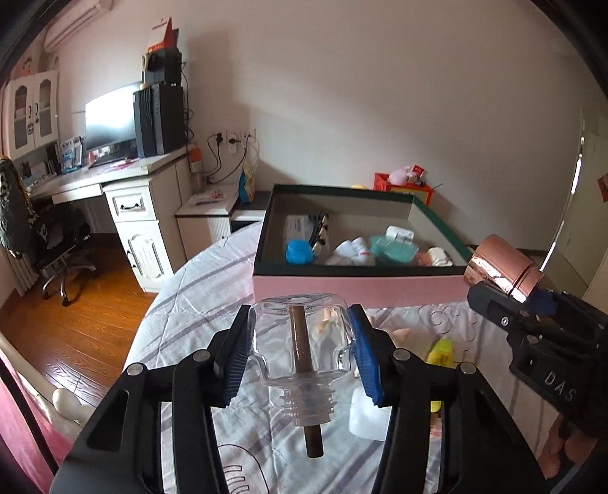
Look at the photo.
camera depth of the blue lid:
205 millimetres
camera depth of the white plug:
122 millimetres
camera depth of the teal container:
296 millimetres
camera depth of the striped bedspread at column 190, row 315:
228 millimetres
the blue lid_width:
26 millimetres
